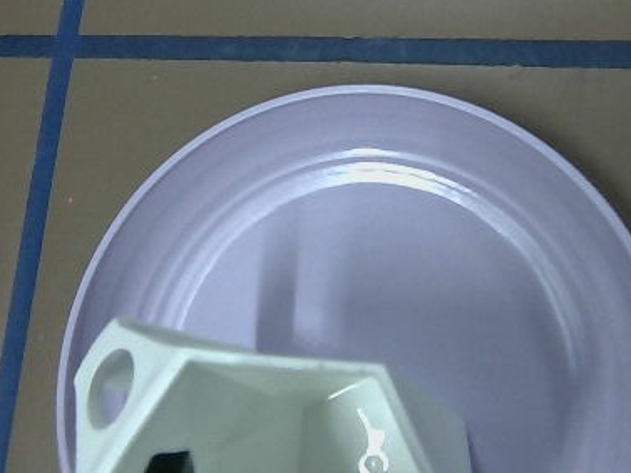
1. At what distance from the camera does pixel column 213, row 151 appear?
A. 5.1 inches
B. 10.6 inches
B
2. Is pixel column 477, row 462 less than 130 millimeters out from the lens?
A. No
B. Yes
A
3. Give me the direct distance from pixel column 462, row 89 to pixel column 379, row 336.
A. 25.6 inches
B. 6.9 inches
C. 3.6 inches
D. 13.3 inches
C
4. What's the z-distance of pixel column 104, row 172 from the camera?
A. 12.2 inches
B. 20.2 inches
A
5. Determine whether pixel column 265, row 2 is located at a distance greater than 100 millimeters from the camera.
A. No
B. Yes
B
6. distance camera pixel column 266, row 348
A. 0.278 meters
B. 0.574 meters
A
